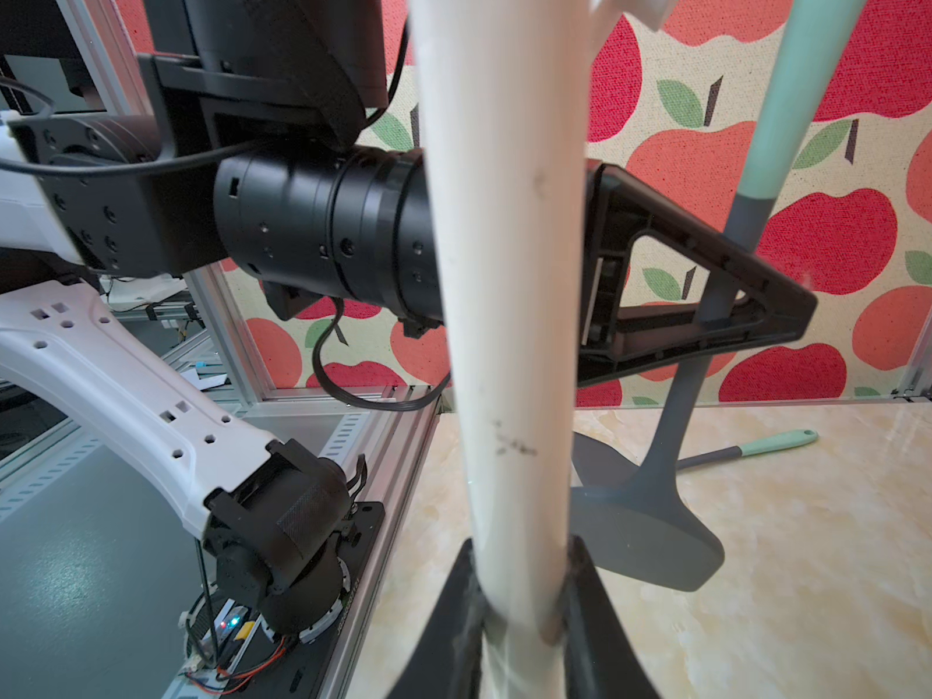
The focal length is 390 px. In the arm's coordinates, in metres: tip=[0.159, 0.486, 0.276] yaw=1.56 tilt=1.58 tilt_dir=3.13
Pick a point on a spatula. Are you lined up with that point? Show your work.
Spatula: at (749, 217)
Going straight down, the gripper lands: below the image
Error right in the image ≈ 0.065 m
Error up in the image ≈ 0.045 m
Image right, in the arm's axes = (cos(yaw), sin(yaw)) = (cos(1.56), sin(1.56)) = (0.011, 1.000)
Image up, in the arm's axes = (-sin(yaw), cos(yaw)) = (-1.000, 0.011)
Move = error right * image right + error up * image up = 0.065 * (0.011, 1.000) + 0.045 * (-1.000, 0.011) = (-0.044, 0.065) m
New position = tip + move = (0.159, 0.486) + (-0.044, 0.065) = (0.115, 0.551) m
Distance to move = sqrt((-0.044)^2 + 0.065^2) = 0.078 m
Lined up (within 0.02 m)? 0.078 >= 0.02, so no
